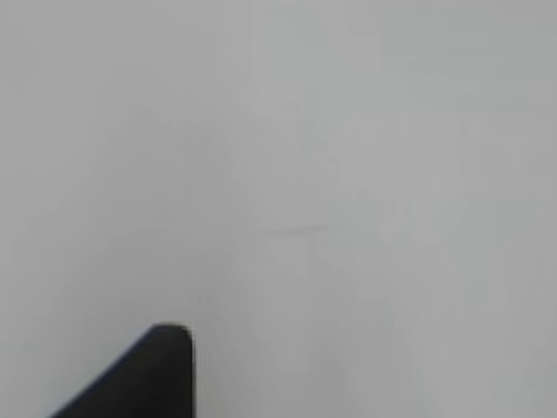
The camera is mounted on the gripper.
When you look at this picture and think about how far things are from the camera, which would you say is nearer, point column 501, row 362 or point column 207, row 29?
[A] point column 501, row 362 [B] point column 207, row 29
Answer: [A] point column 501, row 362
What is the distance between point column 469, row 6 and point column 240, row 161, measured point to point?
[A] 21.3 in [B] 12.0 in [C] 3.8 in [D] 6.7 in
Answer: [D] 6.7 in
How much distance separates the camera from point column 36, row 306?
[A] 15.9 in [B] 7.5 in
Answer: [A] 15.9 in
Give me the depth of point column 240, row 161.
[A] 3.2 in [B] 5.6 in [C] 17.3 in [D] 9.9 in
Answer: [C] 17.3 in
